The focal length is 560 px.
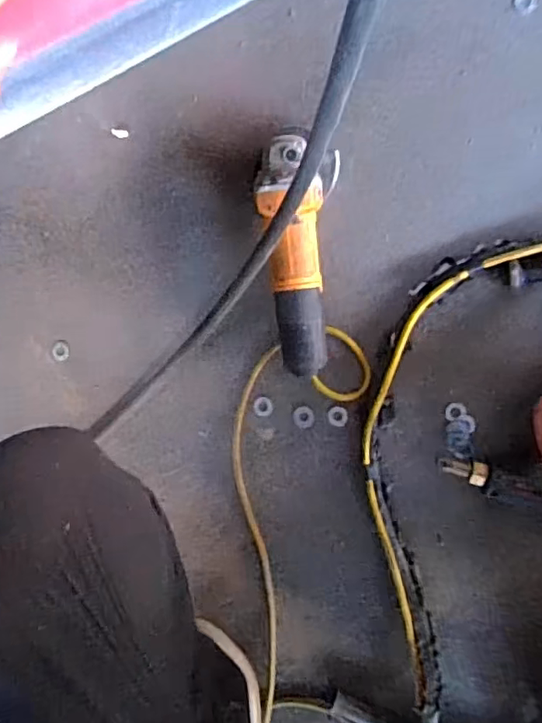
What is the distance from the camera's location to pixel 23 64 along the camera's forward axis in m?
0.301

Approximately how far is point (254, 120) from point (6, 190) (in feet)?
1.131

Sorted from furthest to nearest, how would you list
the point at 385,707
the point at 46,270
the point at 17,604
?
the point at 46,270 > the point at 385,707 > the point at 17,604

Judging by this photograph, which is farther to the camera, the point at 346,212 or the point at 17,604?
the point at 346,212

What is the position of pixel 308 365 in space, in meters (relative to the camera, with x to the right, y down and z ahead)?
(0.043, 0.005, 0.638)

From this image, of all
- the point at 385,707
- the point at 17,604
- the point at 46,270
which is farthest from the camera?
the point at 46,270

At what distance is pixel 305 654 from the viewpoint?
0.678 meters

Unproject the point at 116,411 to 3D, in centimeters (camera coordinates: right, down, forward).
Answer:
(-19.7, 6.4, 71.5)

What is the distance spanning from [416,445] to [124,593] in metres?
0.370

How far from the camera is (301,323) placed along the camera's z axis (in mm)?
629

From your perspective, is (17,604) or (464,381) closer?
(17,604)

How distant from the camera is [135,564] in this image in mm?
444

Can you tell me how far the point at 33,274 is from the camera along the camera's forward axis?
0.747m

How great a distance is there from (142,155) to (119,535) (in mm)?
492

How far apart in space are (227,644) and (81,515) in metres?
0.355

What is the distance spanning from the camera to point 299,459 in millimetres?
686

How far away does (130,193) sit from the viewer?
722 millimetres

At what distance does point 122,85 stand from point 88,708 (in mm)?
691

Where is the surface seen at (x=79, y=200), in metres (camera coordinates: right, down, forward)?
(-0.251, -0.211, 0.734)

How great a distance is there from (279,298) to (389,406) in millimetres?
181

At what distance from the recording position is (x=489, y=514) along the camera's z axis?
0.635 meters

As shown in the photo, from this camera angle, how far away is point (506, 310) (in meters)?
0.625

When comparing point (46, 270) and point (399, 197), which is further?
point (46, 270)
